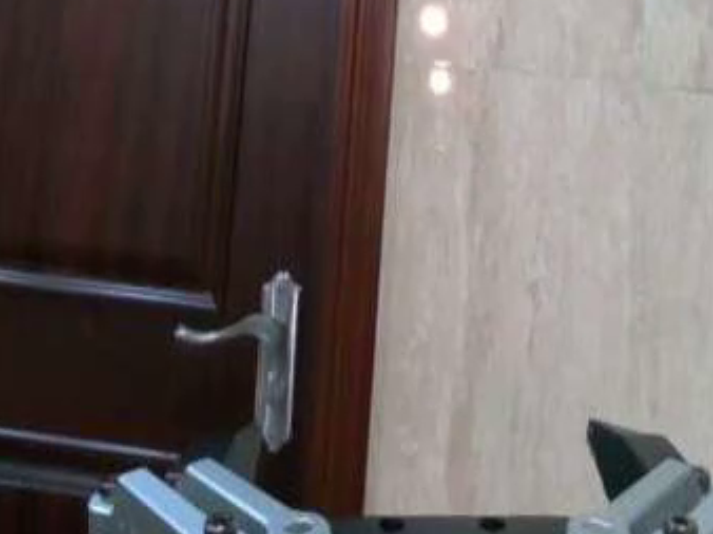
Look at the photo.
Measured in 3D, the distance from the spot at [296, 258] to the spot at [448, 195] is 19.7 cm.
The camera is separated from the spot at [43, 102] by 80.2 cm.
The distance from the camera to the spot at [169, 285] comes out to 77.4 cm.
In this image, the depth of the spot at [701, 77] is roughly 60.8 cm.
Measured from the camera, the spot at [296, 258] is 75.7 cm away.
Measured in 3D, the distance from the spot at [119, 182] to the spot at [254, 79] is 17.7 cm.
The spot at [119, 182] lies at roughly 78.6 cm from the camera.
